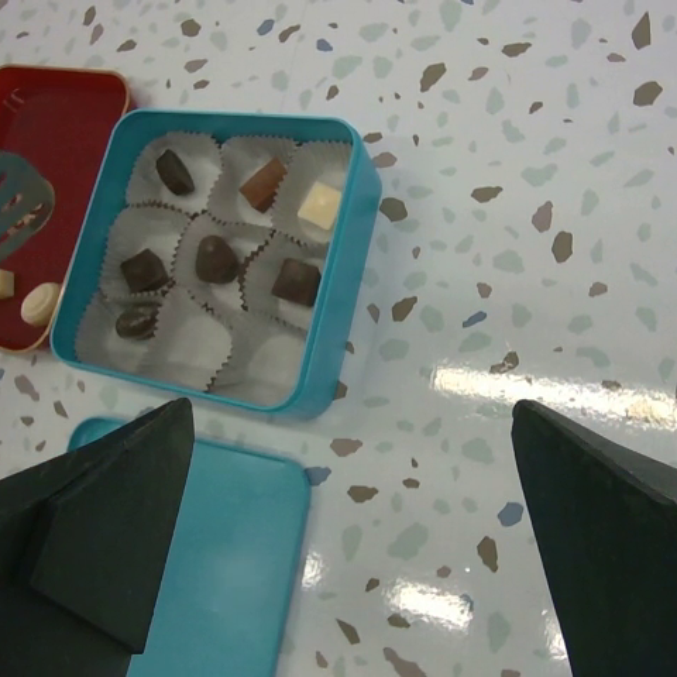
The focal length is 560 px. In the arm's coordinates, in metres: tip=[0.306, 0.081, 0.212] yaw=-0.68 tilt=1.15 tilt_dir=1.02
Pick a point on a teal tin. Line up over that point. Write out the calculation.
Teal tin: pixel (140, 126)
Spot straight below the gripper: (447, 457)
Error right in the image: about -0.202 m
Error up in the image: about 0.232 m
Image right, in the arm's axes = (cos(yaw), sin(yaw)) = (cos(-0.68), sin(-0.68)) = (0.778, -0.629)
Image up, in the arm's axes = (-sin(yaw), cos(yaw)) = (0.629, 0.778)
Move = error right * image right + error up * image up = -0.202 * (0.778, -0.629) + 0.232 * (0.629, 0.778) = (-0.011, 0.308) m
Target = tip + move = (0.306, 0.081) + (-0.011, 0.308) = (0.295, 0.389) m
Length of the move = sqrt((-0.011)^2 + 0.308^2) = 0.308 m
Already lined up (within 0.02 m)? 0.308 >= 0.02, so no
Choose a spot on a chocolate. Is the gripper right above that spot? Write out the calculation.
Chocolate: pixel (296, 282)
Spot straight below the gripper: (447, 457)
Error right in the image: about -0.092 m
Error up in the image: about 0.114 m
Image right, in the arm's axes = (cos(yaw), sin(yaw)) = (cos(-0.68), sin(-0.68)) = (0.778, -0.629)
Image up, in the arm's axes = (-sin(yaw), cos(yaw)) = (0.629, 0.778)
Move = error right * image right + error up * image up = -0.092 * (0.778, -0.629) + 0.114 * (0.629, 0.778) = (0.000, 0.147) m
Target = tip + move = (0.306, 0.081) + (0.000, 0.147) = (0.306, 0.228) m
Length of the move = sqrt(0.000^2 + 0.147^2) = 0.147 m
Lined up (within 0.02 m)? 0.147 >= 0.02, so no
